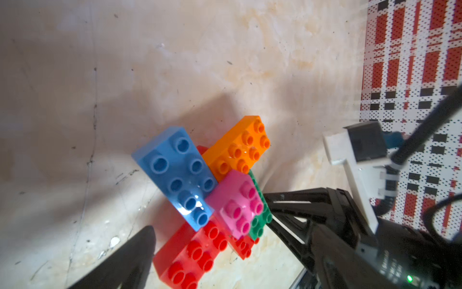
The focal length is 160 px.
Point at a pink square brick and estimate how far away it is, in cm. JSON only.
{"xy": [234, 200], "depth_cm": 10.4}
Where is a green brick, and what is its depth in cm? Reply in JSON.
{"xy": [263, 219], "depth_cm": 16.1}
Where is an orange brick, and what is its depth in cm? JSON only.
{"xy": [238, 149], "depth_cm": 12.7}
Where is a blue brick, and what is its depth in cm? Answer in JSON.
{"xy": [169, 159], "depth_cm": 9.4}
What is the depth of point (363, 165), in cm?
14.5
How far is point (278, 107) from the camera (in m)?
0.223
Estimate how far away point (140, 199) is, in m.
0.123
